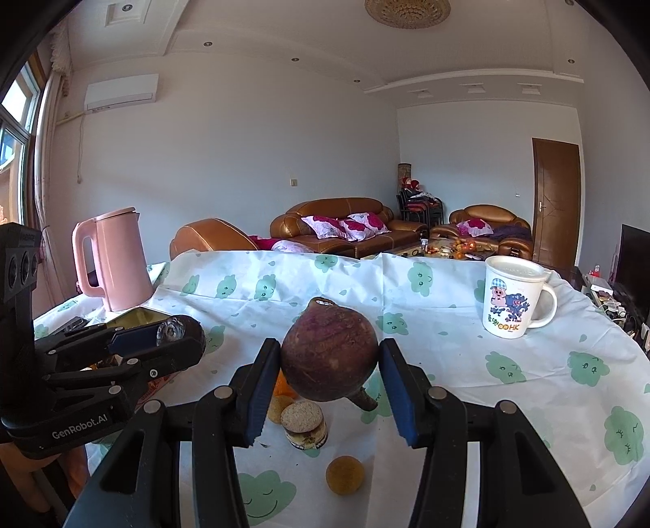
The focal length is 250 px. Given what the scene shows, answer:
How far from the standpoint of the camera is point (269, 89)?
2.37 meters

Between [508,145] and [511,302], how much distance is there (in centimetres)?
429.6

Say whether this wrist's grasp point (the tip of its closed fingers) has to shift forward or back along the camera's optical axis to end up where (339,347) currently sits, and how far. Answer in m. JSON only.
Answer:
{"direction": "back", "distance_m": 0.029}

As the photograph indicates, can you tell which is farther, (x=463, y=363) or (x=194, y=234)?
(x=194, y=234)

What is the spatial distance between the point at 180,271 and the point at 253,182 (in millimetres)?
2393

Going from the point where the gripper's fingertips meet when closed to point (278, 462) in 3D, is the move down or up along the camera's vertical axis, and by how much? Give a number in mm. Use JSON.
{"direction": "down", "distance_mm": 102}

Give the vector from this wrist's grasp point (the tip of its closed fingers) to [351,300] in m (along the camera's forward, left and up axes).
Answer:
(0.285, -0.037, 0.002)

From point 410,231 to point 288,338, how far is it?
3.51 metres

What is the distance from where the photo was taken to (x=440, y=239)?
260.9 cm

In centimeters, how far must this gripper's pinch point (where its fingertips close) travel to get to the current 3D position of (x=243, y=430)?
7.2

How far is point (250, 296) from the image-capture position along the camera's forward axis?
0.45m

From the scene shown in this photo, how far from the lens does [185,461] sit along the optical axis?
136mm

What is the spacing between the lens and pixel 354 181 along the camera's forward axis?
11.934 ft

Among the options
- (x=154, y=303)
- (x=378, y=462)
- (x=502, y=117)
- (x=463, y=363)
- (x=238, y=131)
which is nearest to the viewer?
(x=378, y=462)

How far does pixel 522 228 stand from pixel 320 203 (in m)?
2.83

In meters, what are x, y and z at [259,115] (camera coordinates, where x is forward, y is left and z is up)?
(2.405, 0.812, 1.945)

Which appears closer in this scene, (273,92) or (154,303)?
(154,303)

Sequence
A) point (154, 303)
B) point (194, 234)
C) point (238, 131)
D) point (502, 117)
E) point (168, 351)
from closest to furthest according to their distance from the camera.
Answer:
point (168, 351)
point (154, 303)
point (194, 234)
point (238, 131)
point (502, 117)

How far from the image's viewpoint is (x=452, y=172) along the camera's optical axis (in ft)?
12.06

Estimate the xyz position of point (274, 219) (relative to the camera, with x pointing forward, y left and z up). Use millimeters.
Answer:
(2846, 639, 714)

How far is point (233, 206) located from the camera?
250.1 cm

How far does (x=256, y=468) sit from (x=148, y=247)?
2.52 meters

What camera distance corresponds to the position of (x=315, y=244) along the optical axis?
7.407 ft

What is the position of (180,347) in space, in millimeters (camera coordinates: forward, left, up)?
(125, 88, -40)

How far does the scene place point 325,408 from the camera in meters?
0.20

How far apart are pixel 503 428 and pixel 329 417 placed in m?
0.17

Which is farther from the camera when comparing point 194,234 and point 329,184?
point 329,184
